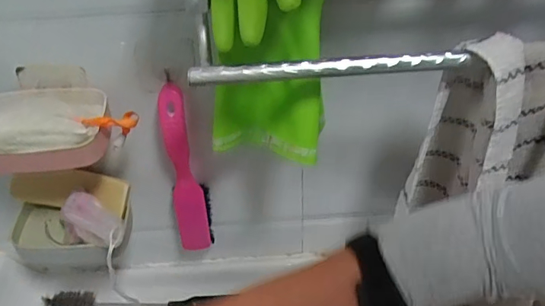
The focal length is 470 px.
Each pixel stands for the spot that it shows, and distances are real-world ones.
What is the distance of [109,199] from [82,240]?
59 mm

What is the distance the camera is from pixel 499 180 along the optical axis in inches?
16.78

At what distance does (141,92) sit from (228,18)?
19.7cm

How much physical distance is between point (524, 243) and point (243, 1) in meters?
0.261

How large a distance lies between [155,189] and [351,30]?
310 millimetres

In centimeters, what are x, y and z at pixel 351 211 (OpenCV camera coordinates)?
(10.7, 8.0, 63.9)

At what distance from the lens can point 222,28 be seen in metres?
0.366

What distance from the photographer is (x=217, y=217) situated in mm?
626

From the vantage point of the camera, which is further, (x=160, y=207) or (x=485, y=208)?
(x=160, y=207)

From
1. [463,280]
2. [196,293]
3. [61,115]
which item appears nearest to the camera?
[463,280]

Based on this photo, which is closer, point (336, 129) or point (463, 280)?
point (463, 280)

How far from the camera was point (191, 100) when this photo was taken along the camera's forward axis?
1.649ft

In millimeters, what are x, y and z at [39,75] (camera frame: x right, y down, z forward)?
(-245, -81, 495)

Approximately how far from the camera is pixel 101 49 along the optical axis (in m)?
0.482

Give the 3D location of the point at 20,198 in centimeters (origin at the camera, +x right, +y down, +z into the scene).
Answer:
(-28.8, 5.2, 54.0)

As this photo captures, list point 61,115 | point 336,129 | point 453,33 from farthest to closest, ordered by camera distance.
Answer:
1. point 336,129
2. point 453,33
3. point 61,115

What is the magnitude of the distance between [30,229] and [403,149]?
45.6 centimetres

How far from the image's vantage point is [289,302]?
1.128 ft

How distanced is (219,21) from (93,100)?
0.664 feet

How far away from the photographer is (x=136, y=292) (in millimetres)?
648

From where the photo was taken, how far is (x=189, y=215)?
591 mm

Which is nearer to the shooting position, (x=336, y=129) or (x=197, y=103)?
(x=197, y=103)

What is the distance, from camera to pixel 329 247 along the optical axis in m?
0.682
